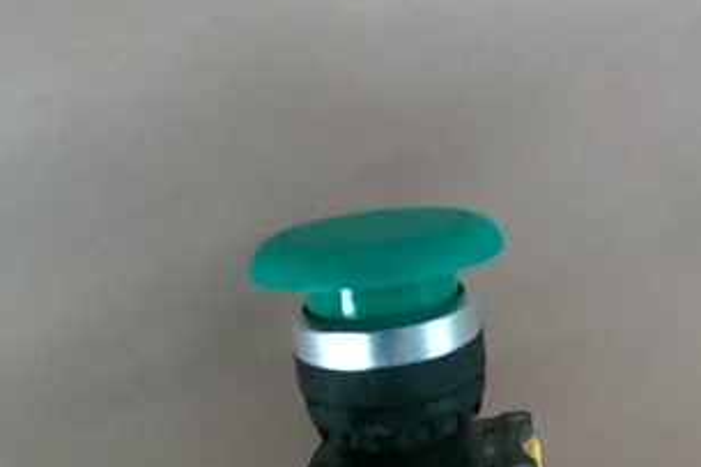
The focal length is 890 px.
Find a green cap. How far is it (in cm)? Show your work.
Location: (373, 251)
Endpoints: (251, 265), (476, 265)
Size in the image = 476 - 251 = 225 px
Real size ≈ 3.4 cm
Depth = focal length × real size / size in the image = 890 × 3.4 / 225 = 13.4 cm
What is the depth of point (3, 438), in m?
0.300
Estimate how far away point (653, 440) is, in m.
0.307
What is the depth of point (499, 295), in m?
0.291
